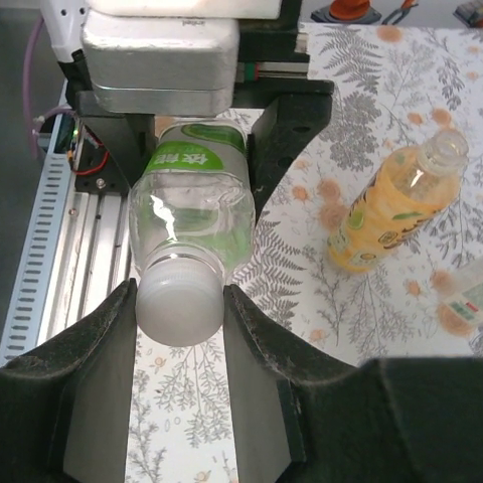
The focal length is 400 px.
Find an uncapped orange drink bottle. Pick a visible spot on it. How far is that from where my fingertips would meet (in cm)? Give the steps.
Where the fingertips would meet: at (181, 290), depth ≈ 14.9 cm
Uncapped orange drink bottle: at (387, 213), depth ≈ 34.3 cm
Forward = object depth − fingertip depth = 34.3 − 14.9 = 19.4 cm
Right of the fingertips ≈ 17.8 cm
Down from the fingertips ≈ -4.2 cm
Total distance = √(forward² + right² + down²) = √(19.4² + 17.8² + (-4.2)²) = 26.7 cm
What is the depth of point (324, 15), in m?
0.71
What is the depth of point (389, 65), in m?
0.61
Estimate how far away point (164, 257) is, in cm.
14.5
